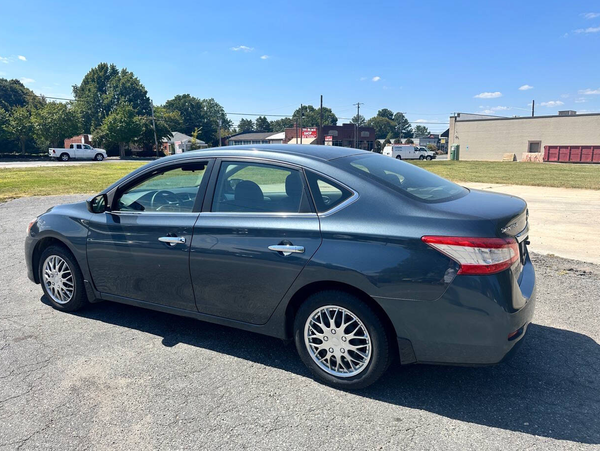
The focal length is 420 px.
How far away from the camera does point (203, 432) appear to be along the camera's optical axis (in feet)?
8.42

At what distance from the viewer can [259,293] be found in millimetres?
3172

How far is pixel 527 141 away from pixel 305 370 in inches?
2287

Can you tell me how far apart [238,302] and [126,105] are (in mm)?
66204

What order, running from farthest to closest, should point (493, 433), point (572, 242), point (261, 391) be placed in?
1. point (572, 242)
2. point (261, 391)
3. point (493, 433)

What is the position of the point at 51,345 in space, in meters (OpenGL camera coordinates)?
(-2.20, -1.06, -3.67)

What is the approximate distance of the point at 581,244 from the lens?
708 centimetres

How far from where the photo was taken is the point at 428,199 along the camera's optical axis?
302 centimetres

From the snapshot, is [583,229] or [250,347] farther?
[583,229]

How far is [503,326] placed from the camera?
258 cm

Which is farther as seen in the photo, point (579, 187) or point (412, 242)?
point (579, 187)

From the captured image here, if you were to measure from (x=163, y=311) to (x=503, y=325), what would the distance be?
107 inches

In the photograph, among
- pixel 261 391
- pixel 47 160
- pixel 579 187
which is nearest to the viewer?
pixel 261 391

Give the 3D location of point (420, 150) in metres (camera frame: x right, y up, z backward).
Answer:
(15.36, 9.56, -53.47)

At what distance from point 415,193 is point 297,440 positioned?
72.6 inches

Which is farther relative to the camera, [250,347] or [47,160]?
[47,160]

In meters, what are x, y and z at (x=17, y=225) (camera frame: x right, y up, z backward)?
(-6.09, 0.00, -8.94)

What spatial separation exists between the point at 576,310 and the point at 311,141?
75.0 metres

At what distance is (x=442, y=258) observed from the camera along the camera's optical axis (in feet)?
8.48

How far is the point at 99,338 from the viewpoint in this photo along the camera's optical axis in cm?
383

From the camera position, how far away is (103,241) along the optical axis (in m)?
3.89

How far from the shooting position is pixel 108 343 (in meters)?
3.71

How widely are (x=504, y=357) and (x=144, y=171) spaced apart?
3.29 m
